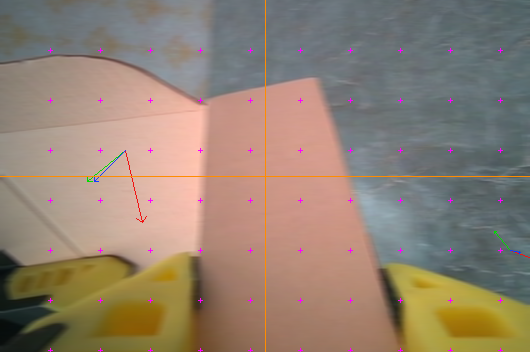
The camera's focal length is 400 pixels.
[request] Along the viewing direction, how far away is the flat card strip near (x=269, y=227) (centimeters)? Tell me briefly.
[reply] Estimated at 9.2 cm.
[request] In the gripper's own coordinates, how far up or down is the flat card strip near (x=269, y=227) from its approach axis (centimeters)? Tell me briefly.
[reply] Move 1.2 cm up.
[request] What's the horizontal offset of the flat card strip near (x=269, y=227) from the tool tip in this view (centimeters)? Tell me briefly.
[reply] Maybe 0.8 cm left.
